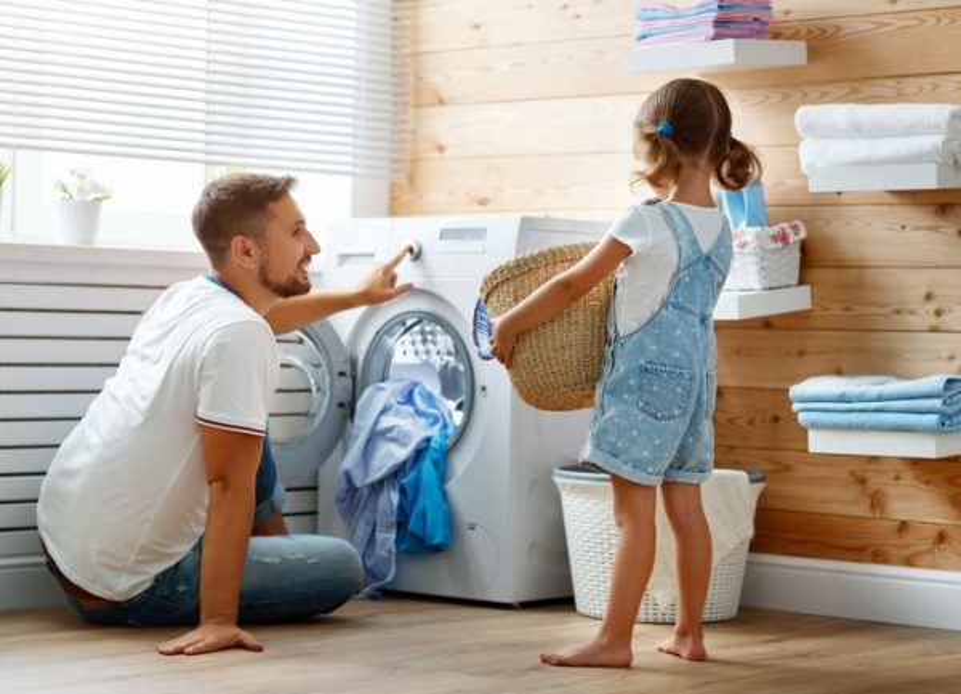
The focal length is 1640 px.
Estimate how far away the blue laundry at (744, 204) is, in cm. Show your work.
Edge pixels: (755, 180), (761, 227)
True span ≈ 10.5 cm
Span in pixels = √((761 − 755)² + (227 − 180)²) = 47 px
Depth = focal length × true span ÷ span in pixels = 1640 × 10.5 ÷ 47 = 366.4 cm
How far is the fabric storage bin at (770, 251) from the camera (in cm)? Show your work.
Edge pixels: (724, 288), (804, 224)
True span ≈ 22.2 cm
Span in pixels = √((804 − 724)² + (288 − 224)²) = 102 px
Depth = focal length × true span ÷ span in pixels = 1640 × 22.2 ÷ 102 = 356.9 cm
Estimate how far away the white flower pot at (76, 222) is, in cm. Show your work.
Edge pixels: (78, 199), (78, 245)
True span ≈ 10.6 cm
Span in pixels = 245 − 199 = 46 px
Depth = focal length × true span ÷ span in pixels = 1640 × 10.6 ÷ 46 = 377.9 cm
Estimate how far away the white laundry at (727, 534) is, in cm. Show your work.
Edge pixels: (760, 475), (659, 606)
True span ≈ 35.1 cm
Span in pixels = √((760 − 659)² + (606 − 475)²) = 165 px
Depth = focal length × true span ÷ span in pixels = 1640 × 35.1 ÷ 165 = 348.9 cm
